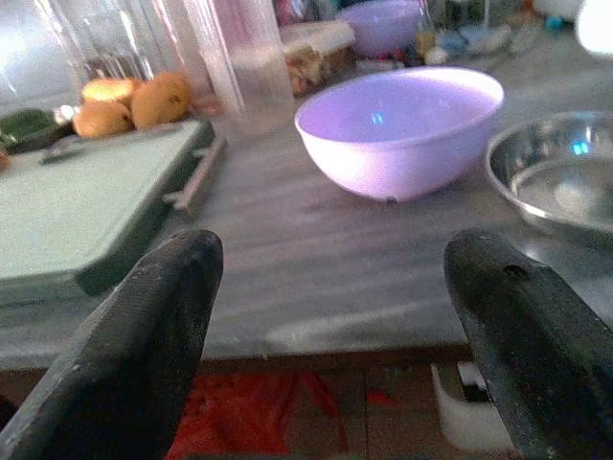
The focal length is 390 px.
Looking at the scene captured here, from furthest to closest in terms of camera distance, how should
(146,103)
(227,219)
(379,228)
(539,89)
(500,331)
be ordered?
(146,103), (539,89), (227,219), (379,228), (500,331)

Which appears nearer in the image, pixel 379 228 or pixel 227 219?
pixel 379 228

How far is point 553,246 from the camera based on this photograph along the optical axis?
21.3cm

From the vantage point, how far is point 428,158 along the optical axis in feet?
0.74

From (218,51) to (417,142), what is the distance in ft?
0.90

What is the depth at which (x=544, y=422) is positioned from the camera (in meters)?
0.06

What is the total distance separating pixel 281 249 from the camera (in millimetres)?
263

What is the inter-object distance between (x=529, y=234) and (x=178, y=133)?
14.64 inches

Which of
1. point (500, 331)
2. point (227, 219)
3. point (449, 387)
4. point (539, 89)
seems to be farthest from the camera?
point (449, 387)

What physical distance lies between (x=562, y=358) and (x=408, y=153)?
6.84 inches

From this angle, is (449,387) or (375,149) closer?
(375,149)

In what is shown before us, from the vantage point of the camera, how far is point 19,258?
28.3 centimetres

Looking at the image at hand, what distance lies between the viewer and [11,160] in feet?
1.64

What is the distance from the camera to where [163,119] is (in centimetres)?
52.3

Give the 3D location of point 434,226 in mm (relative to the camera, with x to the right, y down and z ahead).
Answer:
(80, -1, 248)

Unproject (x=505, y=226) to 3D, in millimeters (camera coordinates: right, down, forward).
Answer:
(117, -1, 232)

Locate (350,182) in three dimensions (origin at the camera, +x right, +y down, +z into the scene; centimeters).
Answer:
(2.6, -3.0, 25.5)

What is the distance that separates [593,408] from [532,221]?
0.602 ft

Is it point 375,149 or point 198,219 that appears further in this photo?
point 198,219

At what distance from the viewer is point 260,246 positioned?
0.886 feet

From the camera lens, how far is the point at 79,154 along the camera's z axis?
0.47 m

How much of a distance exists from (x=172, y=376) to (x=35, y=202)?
1.264ft

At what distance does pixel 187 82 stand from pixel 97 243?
14.34 inches
